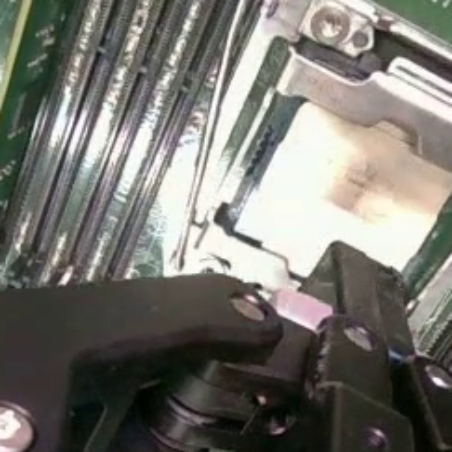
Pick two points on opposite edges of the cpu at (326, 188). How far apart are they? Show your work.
Physical span ~ 4.3 cm
Opposite edges: (275, 158), (419, 243)
Apparent span = sqrt((419 - 275)**2 + (243 - 158)**2) = 167 px
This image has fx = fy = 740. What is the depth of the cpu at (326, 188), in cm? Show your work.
Depth = focal length * physical span / apparent span = 740 * 4.3 / 167 = 19.1 cm
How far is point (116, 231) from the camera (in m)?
0.197
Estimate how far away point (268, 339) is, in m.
0.110
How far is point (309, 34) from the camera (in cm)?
16.7
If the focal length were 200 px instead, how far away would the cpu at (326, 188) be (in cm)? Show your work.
Depth = focal length * physical span / apparent span = 200 * 4.3 / 167 = 5.1 cm
